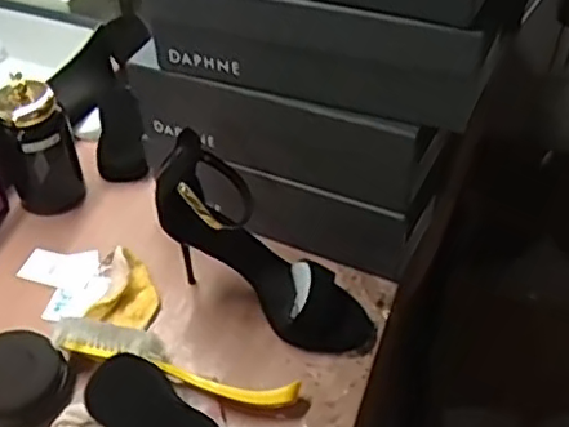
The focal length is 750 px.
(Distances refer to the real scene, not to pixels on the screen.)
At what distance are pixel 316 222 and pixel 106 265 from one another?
226mm

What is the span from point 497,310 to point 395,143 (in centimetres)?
65.3

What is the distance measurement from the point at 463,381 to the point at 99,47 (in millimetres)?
794

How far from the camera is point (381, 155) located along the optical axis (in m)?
0.652

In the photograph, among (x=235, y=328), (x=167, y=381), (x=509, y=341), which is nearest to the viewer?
(x=167, y=381)

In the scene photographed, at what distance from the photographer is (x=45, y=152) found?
797 mm

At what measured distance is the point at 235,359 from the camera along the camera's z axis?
2.297 feet

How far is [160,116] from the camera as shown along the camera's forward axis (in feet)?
2.475

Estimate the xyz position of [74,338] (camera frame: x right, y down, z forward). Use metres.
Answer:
(-0.190, 0.113, 0.664)

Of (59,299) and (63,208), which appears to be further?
(63,208)

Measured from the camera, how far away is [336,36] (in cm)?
60.9

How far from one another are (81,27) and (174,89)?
333mm

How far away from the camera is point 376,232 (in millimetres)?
724

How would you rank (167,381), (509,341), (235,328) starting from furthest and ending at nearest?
(509,341)
(235,328)
(167,381)

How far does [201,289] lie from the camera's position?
76.1cm

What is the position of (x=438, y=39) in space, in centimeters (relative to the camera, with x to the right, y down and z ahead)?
(11.5, -13.1, 57.8)

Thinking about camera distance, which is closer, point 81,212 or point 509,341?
point 81,212

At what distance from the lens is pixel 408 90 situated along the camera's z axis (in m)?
0.608

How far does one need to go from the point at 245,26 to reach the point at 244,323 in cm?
28.0

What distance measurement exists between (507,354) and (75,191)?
76.8 centimetres

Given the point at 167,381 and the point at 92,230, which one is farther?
the point at 92,230

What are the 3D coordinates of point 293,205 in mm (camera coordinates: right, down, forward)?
(9, -7, 751)

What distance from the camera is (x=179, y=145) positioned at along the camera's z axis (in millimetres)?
646
